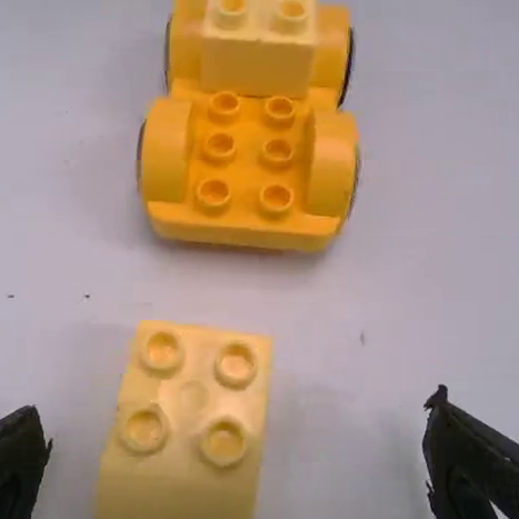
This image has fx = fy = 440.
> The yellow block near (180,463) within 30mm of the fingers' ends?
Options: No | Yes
Yes
